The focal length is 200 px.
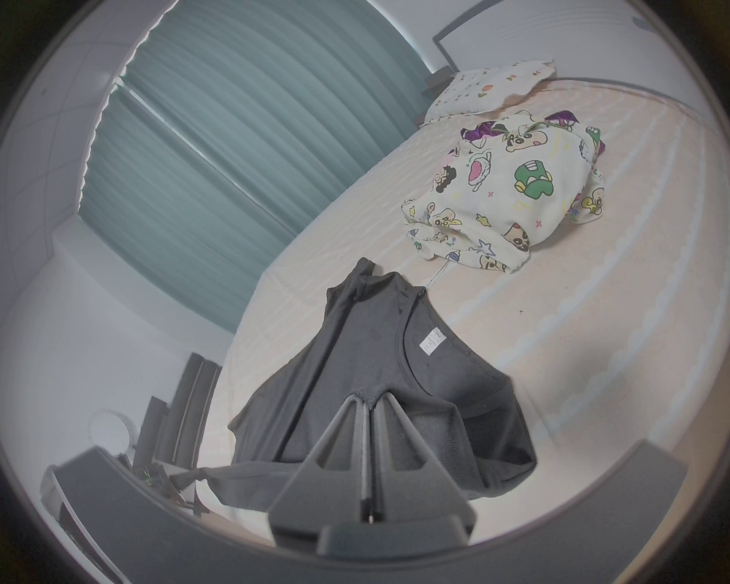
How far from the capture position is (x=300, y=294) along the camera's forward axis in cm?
61.6

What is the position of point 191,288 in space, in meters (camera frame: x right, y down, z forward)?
(-1.994, -0.046, 1.810)

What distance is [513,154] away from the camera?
16.6cm

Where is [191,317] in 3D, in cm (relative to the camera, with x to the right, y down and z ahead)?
(-215.4, 30.8, 194.5)

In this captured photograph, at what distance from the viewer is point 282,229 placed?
1597 millimetres

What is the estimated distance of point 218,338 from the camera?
2.137m

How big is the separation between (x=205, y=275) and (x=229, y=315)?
618 mm

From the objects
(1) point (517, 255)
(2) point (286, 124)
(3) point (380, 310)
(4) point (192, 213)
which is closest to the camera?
(1) point (517, 255)

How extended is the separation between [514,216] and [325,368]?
1.156 feet

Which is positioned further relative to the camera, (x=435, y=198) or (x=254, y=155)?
(x=254, y=155)

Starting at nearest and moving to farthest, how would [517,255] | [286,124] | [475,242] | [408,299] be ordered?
1. [517,255]
2. [475,242]
3. [408,299]
4. [286,124]

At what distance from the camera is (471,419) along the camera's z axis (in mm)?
150

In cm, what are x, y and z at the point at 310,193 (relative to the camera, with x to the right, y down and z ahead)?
(-43.1, -78.4, 144.0)

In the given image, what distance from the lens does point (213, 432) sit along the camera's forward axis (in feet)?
1.700

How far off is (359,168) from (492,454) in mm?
1672

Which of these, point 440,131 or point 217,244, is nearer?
point 440,131

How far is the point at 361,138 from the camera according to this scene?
4.062 ft

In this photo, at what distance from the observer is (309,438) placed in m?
0.257

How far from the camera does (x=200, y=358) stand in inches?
70.05

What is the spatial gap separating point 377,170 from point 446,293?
97.4cm

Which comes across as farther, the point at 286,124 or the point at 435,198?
the point at 286,124

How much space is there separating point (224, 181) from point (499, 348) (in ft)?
6.269

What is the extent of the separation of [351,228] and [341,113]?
114.7 cm
